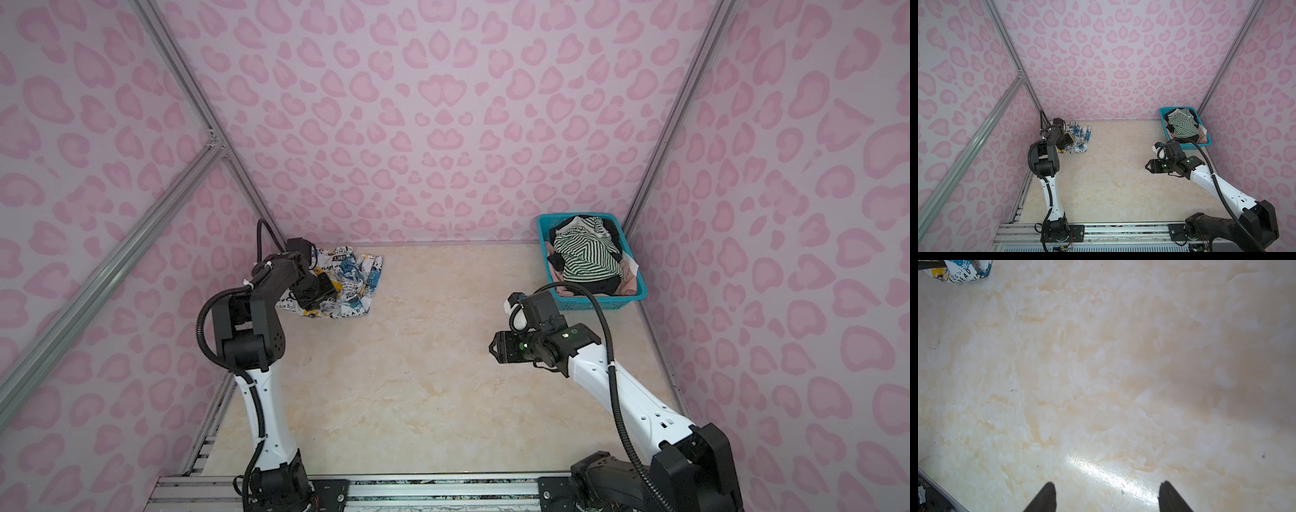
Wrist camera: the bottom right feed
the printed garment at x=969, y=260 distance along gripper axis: 13.5 inches
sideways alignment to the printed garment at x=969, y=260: 9.9 inches to the left
